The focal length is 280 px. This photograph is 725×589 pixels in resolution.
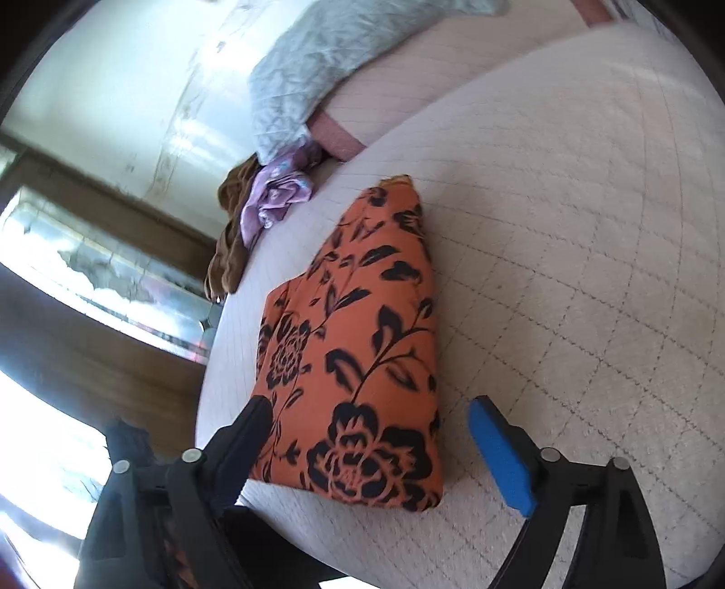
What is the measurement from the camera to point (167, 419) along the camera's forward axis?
870 millimetres

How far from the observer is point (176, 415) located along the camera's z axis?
0.901m

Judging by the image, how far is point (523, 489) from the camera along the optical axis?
0.062m
